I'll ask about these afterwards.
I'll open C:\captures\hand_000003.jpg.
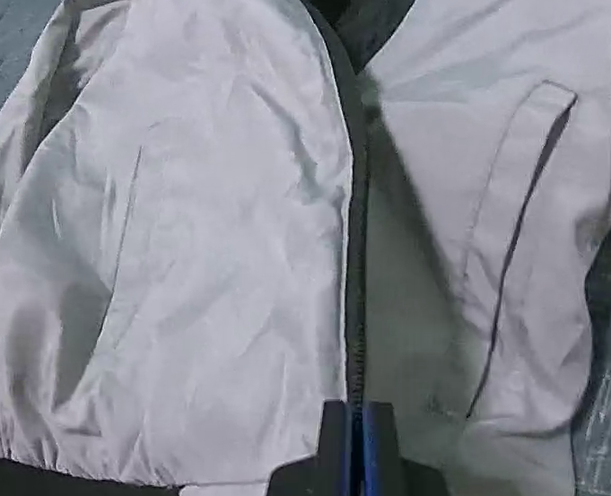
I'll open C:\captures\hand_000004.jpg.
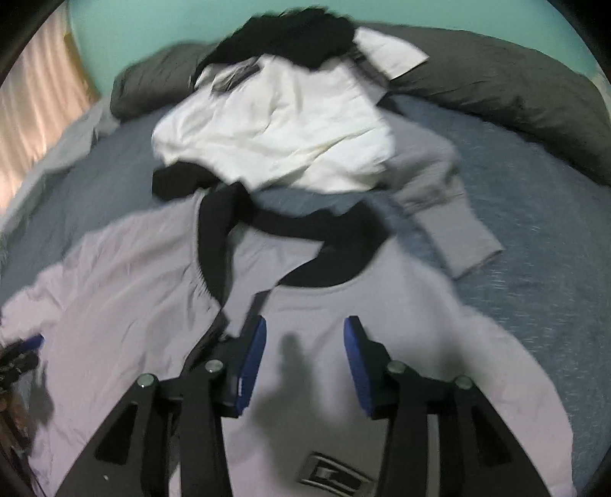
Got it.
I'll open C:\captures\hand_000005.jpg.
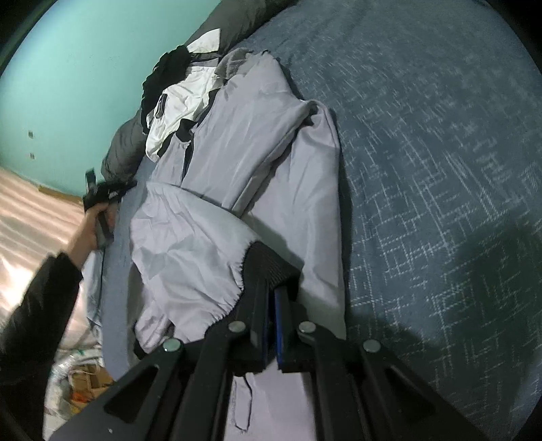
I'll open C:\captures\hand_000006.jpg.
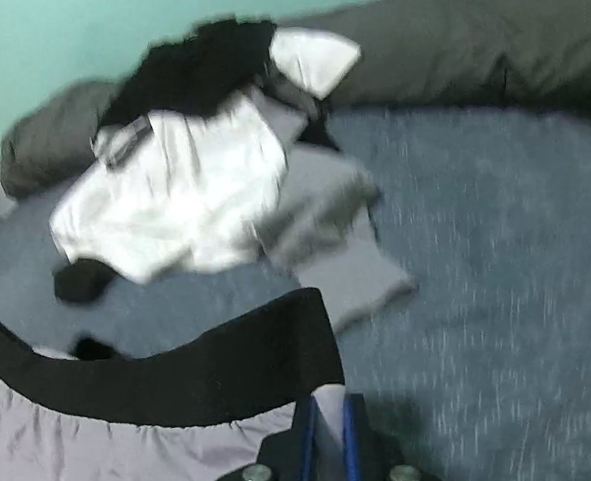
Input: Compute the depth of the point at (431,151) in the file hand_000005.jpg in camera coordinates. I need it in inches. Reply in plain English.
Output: Estimated at 3.9 inches.
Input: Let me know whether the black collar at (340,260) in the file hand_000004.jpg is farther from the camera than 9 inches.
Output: no
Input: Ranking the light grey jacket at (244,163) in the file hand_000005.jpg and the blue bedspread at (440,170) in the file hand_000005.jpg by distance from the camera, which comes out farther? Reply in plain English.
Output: That's the light grey jacket.
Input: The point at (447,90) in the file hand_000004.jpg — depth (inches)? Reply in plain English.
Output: About 12.9 inches from the camera.
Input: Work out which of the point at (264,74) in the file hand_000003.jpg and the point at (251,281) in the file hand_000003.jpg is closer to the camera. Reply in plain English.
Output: The point at (251,281) in the file hand_000003.jpg is closer.
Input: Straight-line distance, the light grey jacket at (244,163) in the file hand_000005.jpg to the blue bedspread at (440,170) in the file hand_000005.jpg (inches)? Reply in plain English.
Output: approx 6.9 inches
